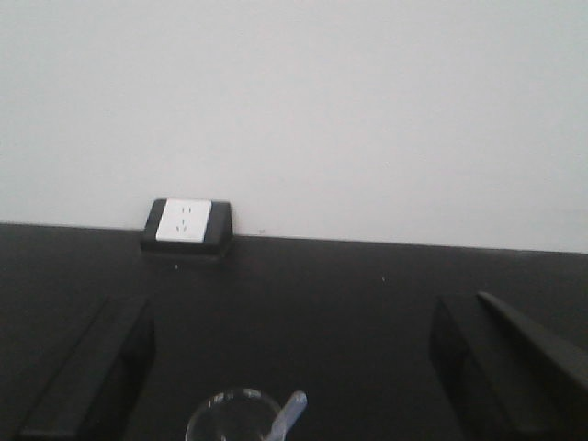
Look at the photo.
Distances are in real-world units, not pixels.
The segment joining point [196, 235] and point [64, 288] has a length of 21.8 cm.
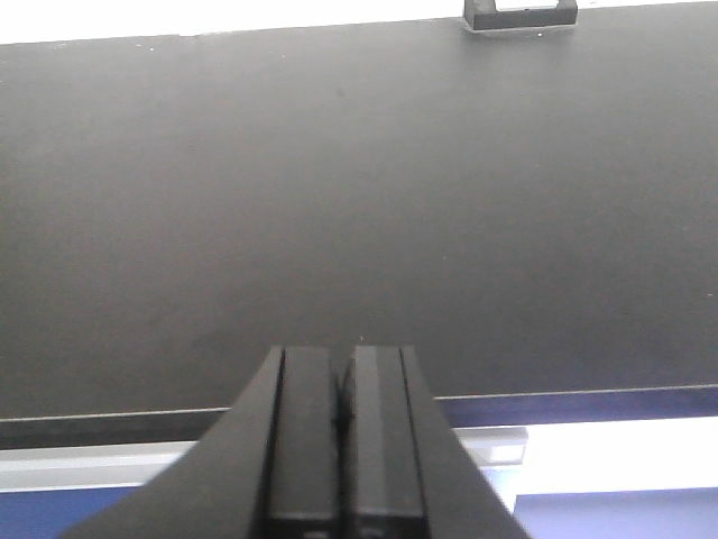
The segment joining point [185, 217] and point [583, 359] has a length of 29.0 cm.
